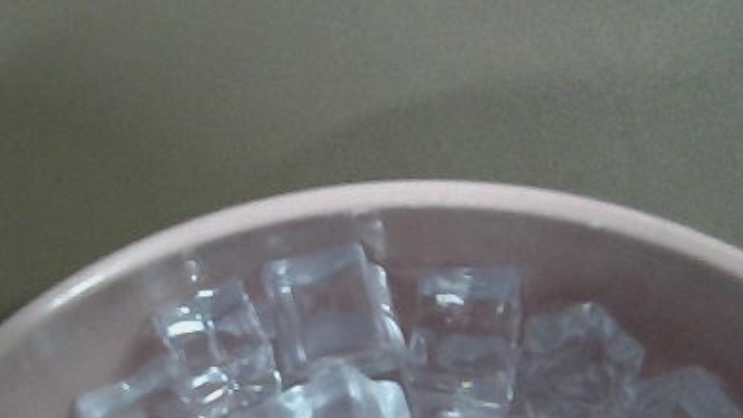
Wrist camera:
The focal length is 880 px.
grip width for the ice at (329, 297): 23 mm.
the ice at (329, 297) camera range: 167 mm.
